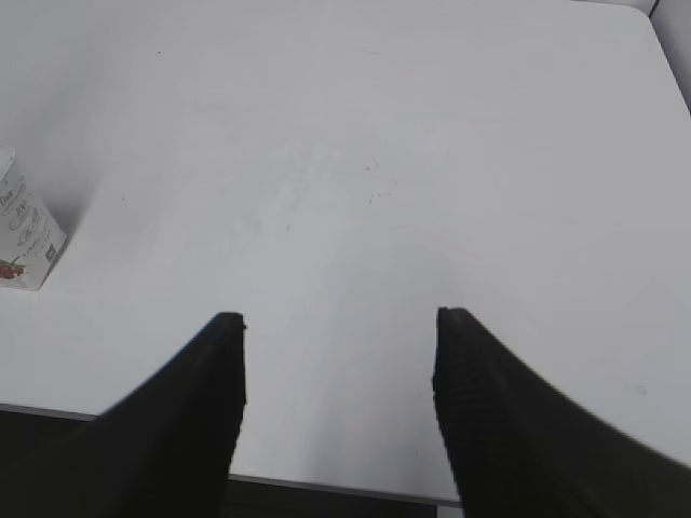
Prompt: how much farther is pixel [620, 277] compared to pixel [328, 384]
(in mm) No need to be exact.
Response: 58 millimetres

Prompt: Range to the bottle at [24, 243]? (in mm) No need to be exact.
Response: 363 millimetres

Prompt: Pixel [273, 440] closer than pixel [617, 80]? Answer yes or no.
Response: yes

